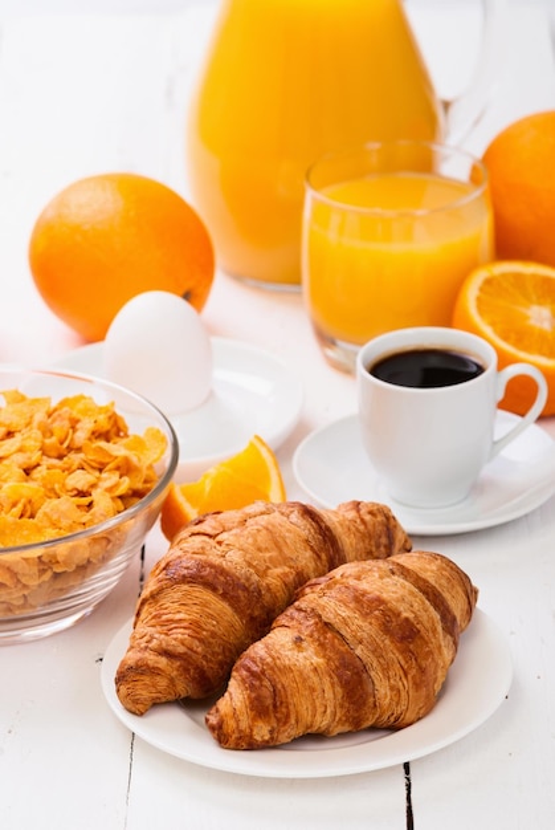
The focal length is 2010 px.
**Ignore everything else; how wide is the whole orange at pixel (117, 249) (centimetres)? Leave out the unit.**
8.4

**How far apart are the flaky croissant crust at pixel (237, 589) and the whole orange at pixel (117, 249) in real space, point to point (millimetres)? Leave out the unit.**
294

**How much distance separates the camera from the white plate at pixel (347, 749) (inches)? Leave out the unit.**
29.1

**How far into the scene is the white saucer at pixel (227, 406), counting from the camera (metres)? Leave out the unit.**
0.978

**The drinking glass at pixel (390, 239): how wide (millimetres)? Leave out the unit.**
92

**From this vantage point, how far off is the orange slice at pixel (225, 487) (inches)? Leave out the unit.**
34.2

